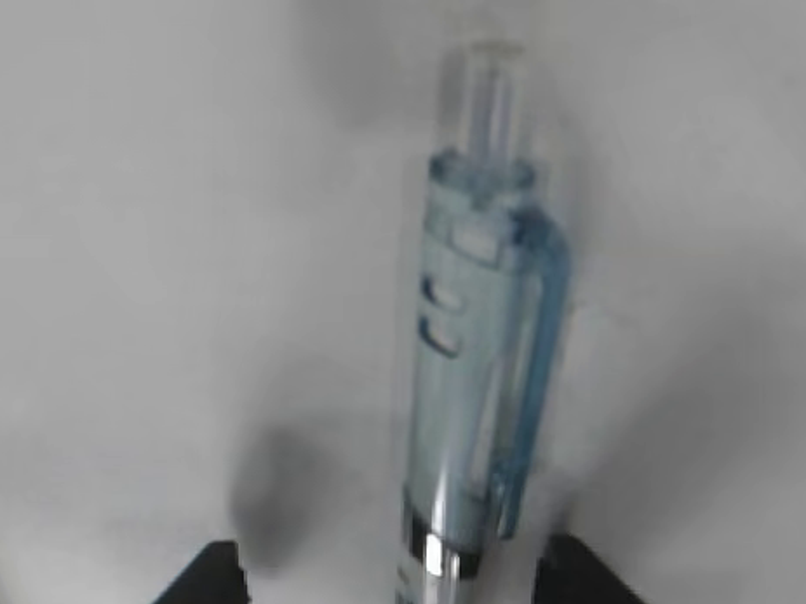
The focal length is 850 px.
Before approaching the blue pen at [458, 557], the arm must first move 9 millimetres right and 7 millimetres up.
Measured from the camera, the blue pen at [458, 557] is 110 millimetres away.
